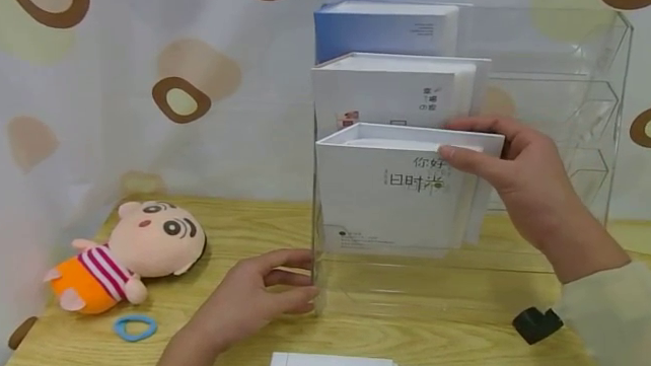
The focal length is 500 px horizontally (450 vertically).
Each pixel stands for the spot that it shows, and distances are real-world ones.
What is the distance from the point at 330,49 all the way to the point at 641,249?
506mm

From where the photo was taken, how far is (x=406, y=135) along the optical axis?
47.2 cm

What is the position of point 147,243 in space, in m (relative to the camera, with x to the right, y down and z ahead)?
(-0.210, 0.080, 0.622)

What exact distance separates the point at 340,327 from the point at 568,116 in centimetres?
38.3

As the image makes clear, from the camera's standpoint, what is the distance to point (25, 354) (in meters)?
0.599

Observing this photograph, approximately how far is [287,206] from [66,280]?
29.6 cm

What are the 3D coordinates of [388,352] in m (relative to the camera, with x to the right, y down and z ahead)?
(0.071, 0.213, 0.563)

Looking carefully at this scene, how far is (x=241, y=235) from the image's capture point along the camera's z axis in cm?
71.6

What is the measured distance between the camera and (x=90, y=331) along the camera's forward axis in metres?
0.616

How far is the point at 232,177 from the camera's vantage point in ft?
2.488

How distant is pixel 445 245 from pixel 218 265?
12.00 inches

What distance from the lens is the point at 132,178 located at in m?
0.762

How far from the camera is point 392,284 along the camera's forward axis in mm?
623

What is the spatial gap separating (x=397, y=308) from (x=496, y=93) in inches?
12.19

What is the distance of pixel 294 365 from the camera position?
528 millimetres

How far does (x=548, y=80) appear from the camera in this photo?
54.3 centimetres

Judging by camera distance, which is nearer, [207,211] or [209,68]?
[209,68]

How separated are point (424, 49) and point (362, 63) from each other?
0.060m

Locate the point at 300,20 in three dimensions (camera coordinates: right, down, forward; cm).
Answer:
(-2.6, -19.3, 54.5)
